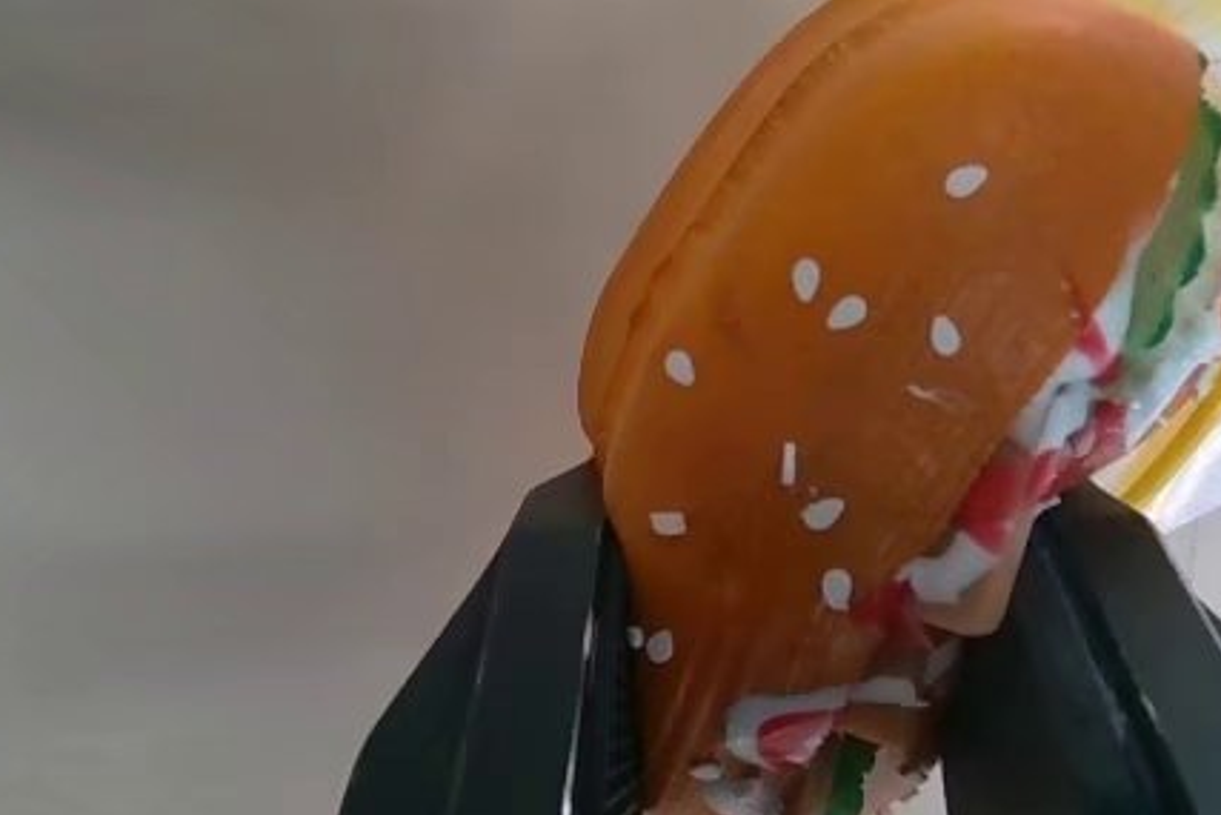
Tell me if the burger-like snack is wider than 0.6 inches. yes
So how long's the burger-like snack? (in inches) 2.0
